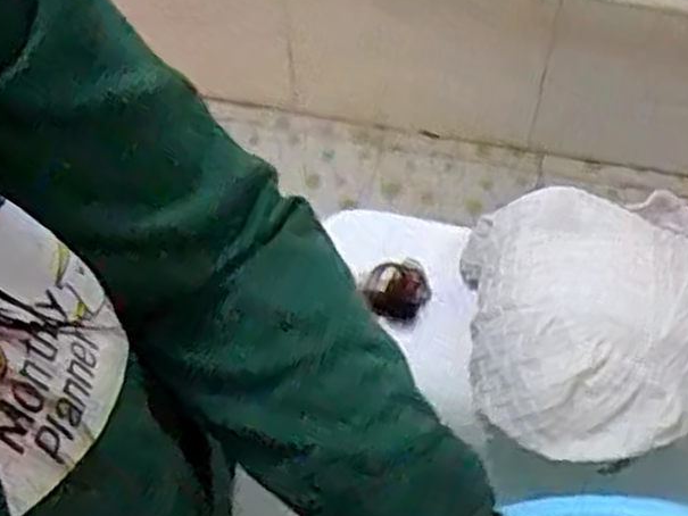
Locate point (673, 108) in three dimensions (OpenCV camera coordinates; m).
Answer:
(0.523, -0.237, 1.387)

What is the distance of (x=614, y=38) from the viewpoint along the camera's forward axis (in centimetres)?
132.7

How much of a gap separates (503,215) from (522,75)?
102.8 cm

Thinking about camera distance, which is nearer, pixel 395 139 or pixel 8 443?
pixel 8 443

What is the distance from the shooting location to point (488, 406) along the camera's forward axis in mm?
459

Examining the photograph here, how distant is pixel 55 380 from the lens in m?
0.26

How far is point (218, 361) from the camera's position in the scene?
1.159 ft

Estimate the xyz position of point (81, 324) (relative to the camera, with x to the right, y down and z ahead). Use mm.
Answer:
(-77, 20, 271)

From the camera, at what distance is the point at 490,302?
478 mm

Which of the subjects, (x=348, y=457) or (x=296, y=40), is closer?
(x=348, y=457)

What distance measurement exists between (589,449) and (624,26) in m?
1.01

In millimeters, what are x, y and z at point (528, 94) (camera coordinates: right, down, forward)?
(315, -279, 1512)

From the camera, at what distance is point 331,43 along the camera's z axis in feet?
5.35

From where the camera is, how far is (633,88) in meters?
1.39

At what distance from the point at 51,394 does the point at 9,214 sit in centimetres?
5.1

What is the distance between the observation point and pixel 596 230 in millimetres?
473

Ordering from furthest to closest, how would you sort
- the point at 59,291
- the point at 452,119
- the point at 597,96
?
1. the point at 452,119
2. the point at 597,96
3. the point at 59,291

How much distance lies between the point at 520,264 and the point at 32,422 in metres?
0.29

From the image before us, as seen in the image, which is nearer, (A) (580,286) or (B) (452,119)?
(A) (580,286)

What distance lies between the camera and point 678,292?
45.1cm

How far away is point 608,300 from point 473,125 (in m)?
1.22

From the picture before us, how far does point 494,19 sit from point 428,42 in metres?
0.15

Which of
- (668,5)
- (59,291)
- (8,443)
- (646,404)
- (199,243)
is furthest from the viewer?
(668,5)
